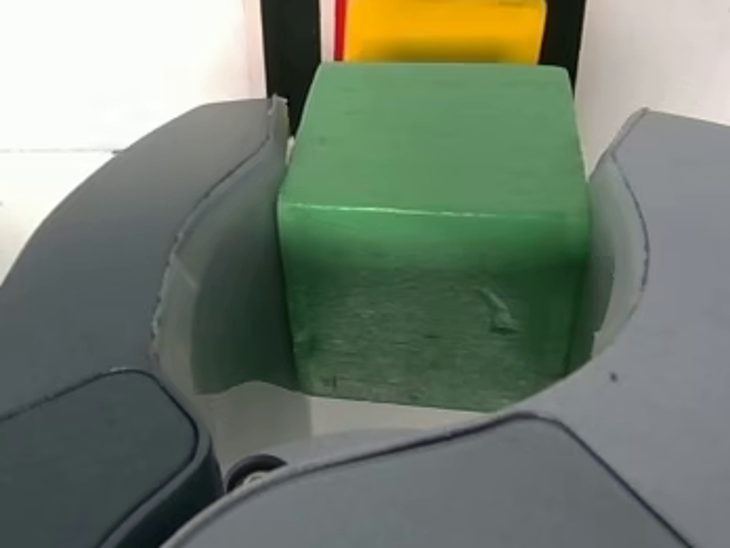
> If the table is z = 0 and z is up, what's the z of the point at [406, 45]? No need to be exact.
83 millimetres.
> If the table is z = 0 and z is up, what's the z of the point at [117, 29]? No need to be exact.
0 millimetres.
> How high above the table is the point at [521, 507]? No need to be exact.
206 millimetres.
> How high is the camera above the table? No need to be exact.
245 millimetres.
